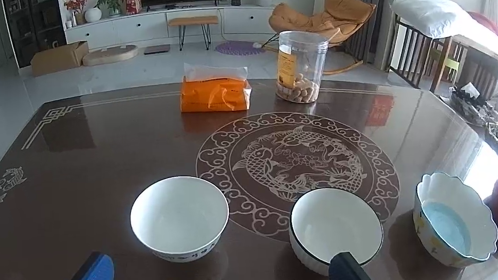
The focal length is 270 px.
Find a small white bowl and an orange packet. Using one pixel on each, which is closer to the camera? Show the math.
Small white bowl: at (180, 216), depth ≈ 33.7 cm
Orange packet: at (219, 95), depth ≈ 55.0 cm
Depths: 33.7 < 55.0
Closer to the camera: small white bowl
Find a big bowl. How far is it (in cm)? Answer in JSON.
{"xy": [442, 212], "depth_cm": 33.8}
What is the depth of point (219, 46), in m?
2.48
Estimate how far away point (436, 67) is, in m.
1.66
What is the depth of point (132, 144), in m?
0.49
